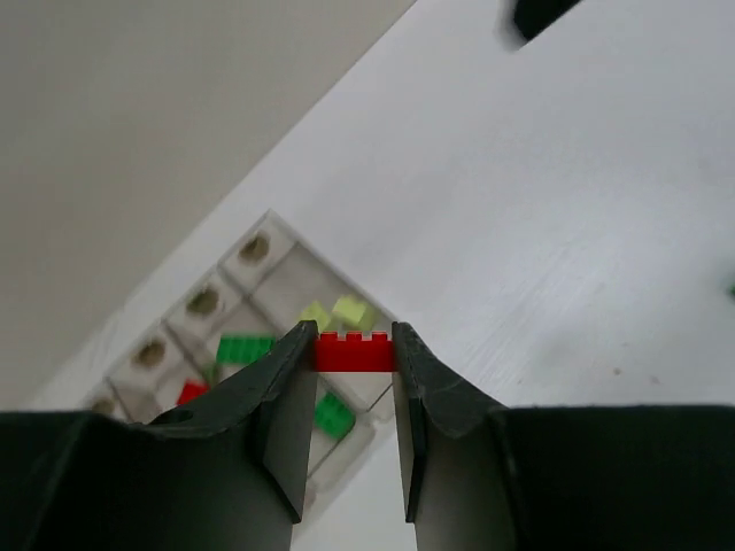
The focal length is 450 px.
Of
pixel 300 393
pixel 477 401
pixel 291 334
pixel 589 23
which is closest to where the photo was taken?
pixel 477 401

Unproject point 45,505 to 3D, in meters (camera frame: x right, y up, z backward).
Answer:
(-0.023, -0.016, -0.031)

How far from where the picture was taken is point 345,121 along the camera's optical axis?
1.929 feet

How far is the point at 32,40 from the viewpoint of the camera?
0.369 meters

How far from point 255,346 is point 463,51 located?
0.450m

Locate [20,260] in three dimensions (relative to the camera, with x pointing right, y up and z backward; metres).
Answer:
(-0.358, 0.022, -0.454)

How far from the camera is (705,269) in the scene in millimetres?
381

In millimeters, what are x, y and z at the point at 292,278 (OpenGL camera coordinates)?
(-89, 4, -509)

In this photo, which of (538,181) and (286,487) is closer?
(286,487)

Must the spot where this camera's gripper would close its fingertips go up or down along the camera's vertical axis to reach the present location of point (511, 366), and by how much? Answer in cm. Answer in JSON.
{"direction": "down", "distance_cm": 5.9}

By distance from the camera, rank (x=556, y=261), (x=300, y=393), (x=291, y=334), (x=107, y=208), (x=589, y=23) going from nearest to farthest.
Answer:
(x=300, y=393), (x=291, y=334), (x=556, y=261), (x=107, y=208), (x=589, y=23)

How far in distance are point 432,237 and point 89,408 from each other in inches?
15.54

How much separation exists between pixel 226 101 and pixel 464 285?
0.346 meters

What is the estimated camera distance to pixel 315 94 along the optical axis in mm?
610

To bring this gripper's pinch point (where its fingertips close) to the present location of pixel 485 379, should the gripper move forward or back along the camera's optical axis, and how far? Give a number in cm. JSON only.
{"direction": "forward", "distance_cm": 25.0}

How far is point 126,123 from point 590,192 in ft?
1.555

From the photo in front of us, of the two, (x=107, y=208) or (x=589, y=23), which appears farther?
(x=589, y=23)

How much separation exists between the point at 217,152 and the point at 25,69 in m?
0.203

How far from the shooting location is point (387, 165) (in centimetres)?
53.6

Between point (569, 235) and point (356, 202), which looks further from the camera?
point (356, 202)

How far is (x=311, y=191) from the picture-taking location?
555 millimetres

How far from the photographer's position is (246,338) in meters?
0.475

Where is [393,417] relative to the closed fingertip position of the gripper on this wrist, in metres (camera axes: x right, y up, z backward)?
(0.026, -0.107, -0.260)

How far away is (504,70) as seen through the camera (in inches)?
21.39

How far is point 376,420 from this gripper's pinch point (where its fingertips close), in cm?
28.0

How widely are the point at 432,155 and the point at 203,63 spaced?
269 mm

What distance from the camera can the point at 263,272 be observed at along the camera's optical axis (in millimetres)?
517
